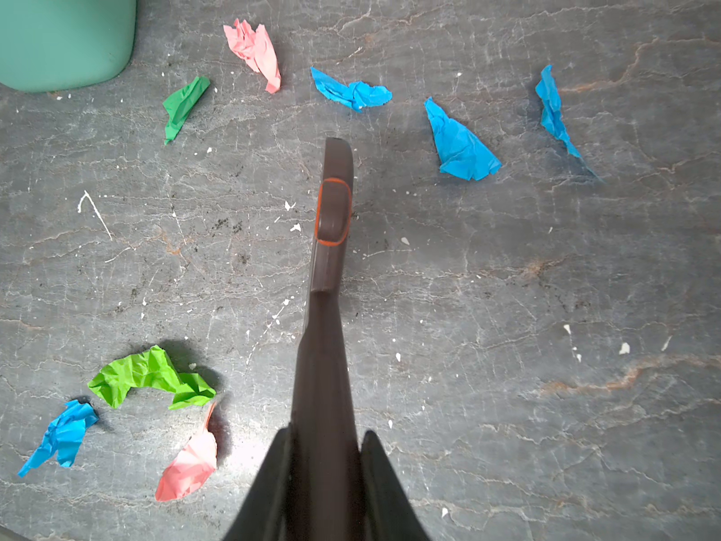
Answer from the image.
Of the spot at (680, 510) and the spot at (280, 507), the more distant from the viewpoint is the spot at (680, 510).
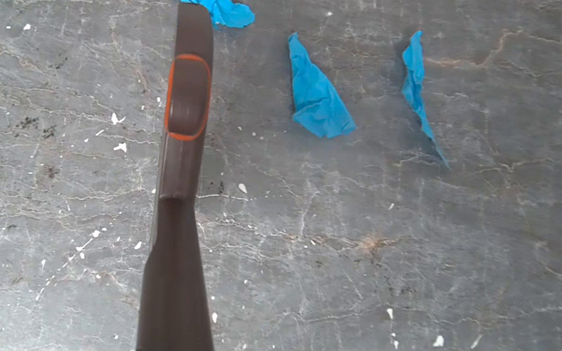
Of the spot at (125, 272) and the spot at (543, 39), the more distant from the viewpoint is the spot at (543, 39).
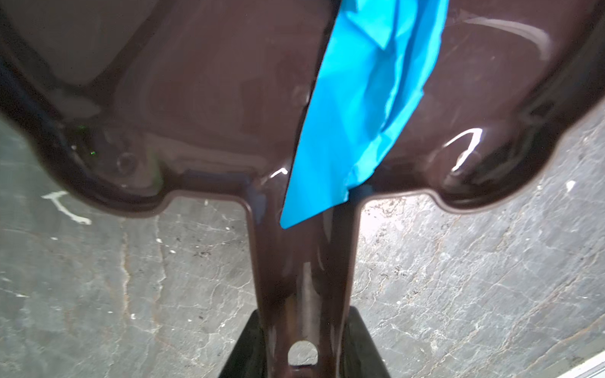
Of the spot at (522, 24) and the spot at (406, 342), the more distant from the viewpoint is the spot at (406, 342).
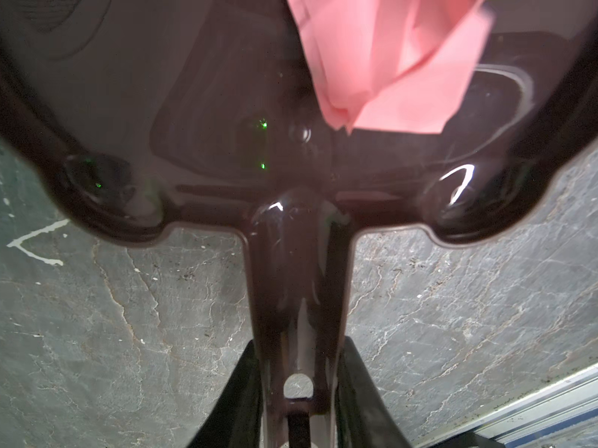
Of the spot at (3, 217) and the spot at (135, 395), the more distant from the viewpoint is the spot at (135, 395).
